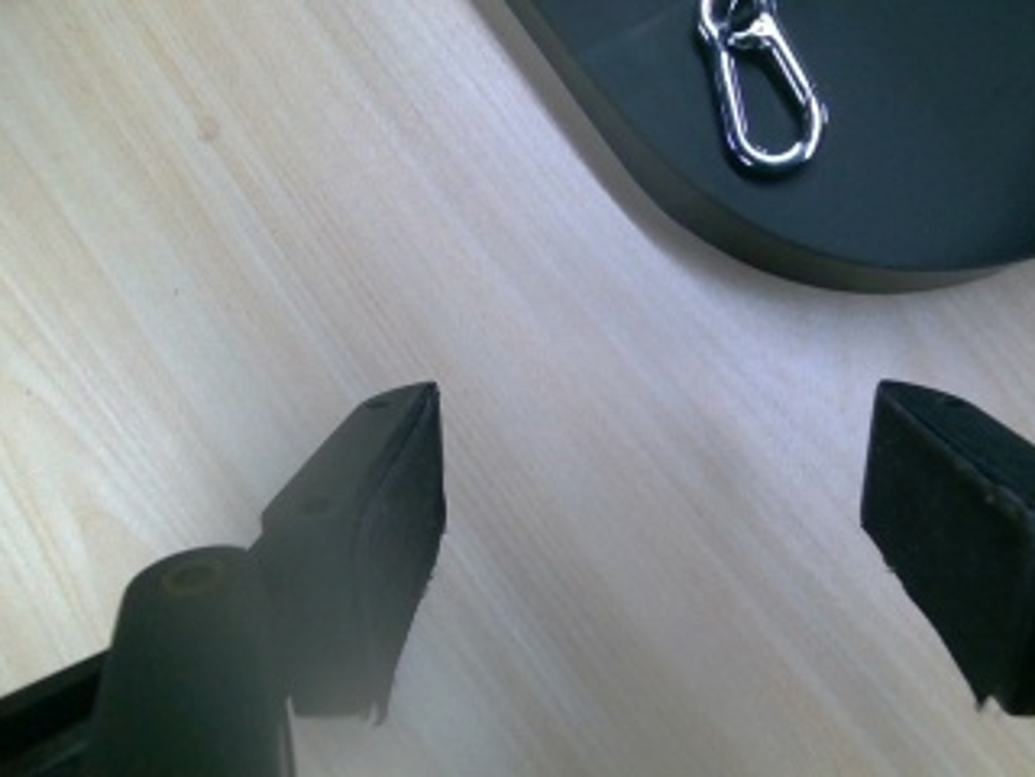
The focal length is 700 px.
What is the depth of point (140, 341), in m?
0.17
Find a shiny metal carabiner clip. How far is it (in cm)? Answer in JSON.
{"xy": [758, 37], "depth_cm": 16.7}
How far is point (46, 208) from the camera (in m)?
0.18
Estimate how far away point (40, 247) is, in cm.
17.6
